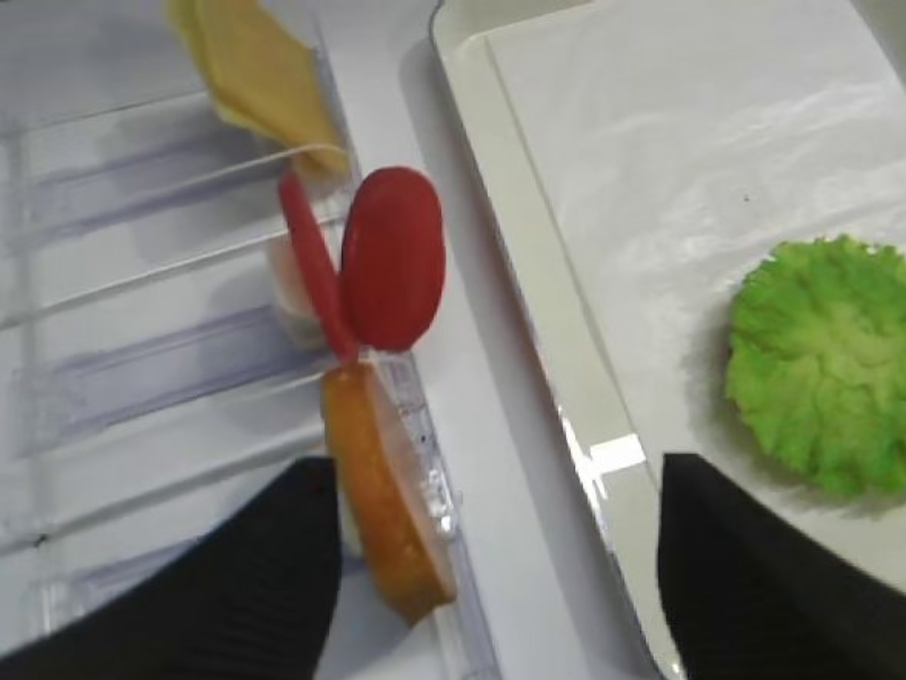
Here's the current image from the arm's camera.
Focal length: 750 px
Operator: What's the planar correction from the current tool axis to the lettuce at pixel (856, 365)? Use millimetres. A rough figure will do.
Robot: 158mm right and 63mm down
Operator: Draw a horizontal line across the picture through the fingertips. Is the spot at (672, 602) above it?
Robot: no
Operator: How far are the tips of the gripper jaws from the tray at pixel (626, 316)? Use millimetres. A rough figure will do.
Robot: 252mm
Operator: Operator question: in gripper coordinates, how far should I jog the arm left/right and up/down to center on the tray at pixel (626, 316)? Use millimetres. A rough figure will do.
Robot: 65mm right and 54mm down
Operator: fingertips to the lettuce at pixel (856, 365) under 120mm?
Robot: no
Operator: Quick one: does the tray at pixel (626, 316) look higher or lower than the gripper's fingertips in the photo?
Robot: higher
